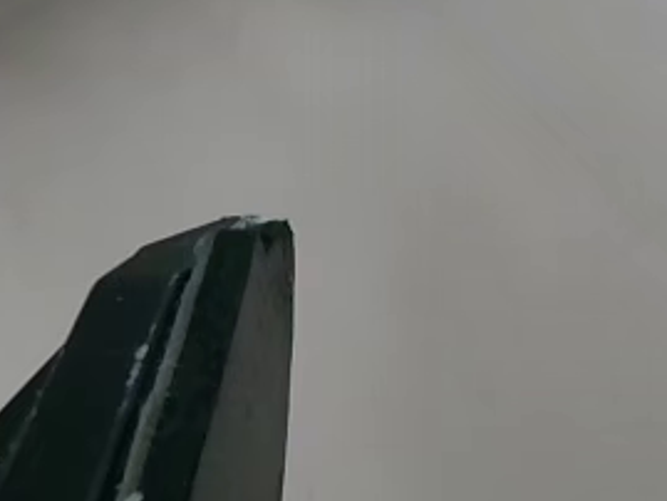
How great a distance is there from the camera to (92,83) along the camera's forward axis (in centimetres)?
28.9

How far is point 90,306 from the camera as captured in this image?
76mm

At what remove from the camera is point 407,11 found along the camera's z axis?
284 millimetres

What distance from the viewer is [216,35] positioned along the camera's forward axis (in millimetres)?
292

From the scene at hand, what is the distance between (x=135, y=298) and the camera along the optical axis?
3.00 inches
